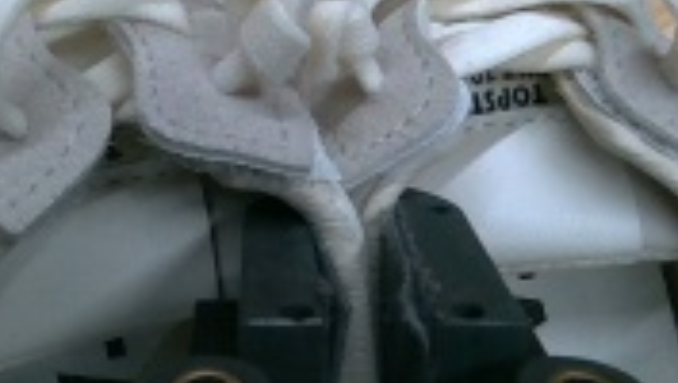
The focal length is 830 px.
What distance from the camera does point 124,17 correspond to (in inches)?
3.64

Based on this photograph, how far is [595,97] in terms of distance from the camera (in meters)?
0.103

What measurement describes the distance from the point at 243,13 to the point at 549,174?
0.042 m

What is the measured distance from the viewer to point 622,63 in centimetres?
10.4

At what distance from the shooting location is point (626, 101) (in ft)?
0.333

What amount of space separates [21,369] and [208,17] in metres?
0.045

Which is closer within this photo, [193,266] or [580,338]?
[193,266]

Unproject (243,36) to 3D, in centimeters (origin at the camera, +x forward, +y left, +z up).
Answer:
(9.3, 1.1, 1.7)

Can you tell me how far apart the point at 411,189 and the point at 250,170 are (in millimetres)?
21

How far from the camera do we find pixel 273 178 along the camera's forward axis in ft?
0.293

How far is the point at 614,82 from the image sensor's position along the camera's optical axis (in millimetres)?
103

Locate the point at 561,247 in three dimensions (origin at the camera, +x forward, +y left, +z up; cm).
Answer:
(10.3, -2.7, -0.7)

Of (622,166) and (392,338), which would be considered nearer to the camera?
(392,338)

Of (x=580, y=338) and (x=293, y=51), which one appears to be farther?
(x=580, y=338)

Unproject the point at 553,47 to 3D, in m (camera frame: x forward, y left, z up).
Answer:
(0.104, -0.026, 0.017)

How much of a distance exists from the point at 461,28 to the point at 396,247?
3.0cm

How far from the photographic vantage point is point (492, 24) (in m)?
0.102

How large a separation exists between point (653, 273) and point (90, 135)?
7.8cm

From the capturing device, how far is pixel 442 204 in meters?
0.096

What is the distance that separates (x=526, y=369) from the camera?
0.242 feet

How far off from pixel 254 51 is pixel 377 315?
3.2 cm
